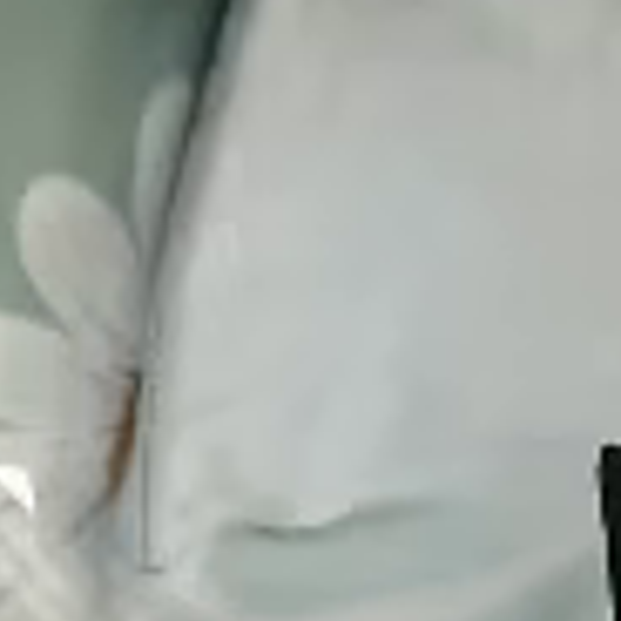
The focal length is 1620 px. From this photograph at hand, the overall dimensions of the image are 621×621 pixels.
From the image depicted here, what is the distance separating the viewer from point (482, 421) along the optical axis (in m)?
0.30

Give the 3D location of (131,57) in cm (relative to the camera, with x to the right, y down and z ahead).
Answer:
(-2.2, -3.1, 19.7)

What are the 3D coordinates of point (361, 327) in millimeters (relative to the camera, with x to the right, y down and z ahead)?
(8, 3, 259)

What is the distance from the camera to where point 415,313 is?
10.55 inches

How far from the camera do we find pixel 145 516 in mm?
244

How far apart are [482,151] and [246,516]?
7.0 centimetres

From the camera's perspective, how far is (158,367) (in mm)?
228

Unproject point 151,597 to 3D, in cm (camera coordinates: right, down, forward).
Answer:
(-2.5, 4.5, 25.6)

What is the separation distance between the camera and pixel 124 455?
23.4 cm

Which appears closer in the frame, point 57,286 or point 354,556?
point 57,286

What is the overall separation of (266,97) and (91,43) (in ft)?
0.11

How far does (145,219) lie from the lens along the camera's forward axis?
21.3cm

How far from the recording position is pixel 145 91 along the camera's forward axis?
201mm

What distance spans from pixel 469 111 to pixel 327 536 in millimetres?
81

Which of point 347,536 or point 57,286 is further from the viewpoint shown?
point 347,536

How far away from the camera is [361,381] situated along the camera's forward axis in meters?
0.27

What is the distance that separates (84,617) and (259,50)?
93 mm

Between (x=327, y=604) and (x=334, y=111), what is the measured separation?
10.5 centimetres

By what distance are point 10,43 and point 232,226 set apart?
0.166 feet

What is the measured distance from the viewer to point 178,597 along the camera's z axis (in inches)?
10.27
